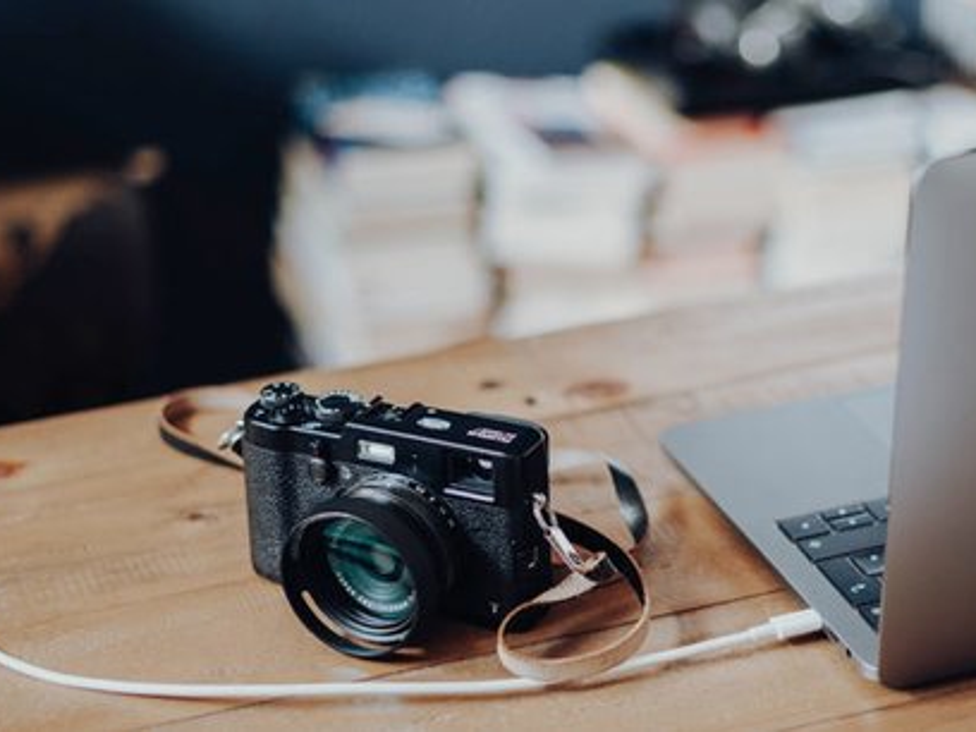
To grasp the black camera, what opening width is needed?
Close to 118 millimetres.

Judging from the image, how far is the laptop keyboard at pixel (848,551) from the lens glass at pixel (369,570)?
Roughly 192 millimetres.

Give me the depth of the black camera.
Approximately 1095 millimetres.

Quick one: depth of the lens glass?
About 1125 millimetres.

